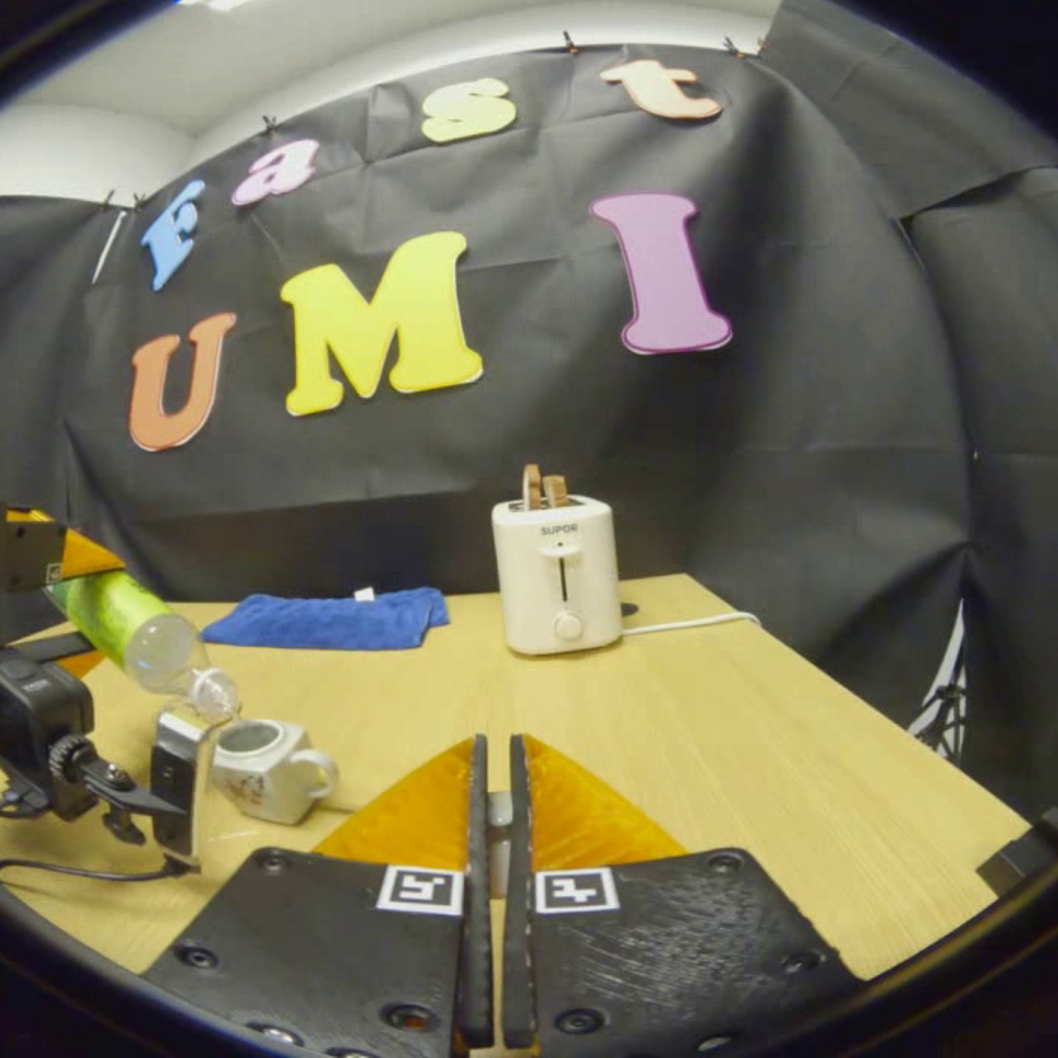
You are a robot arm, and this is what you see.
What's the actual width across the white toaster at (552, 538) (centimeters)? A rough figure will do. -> 12 centimeters
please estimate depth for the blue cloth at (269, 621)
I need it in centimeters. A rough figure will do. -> 66 centimeters
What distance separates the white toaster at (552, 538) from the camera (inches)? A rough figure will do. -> 19 inches
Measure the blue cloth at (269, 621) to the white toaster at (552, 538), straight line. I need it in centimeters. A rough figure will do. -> 44 centimeters
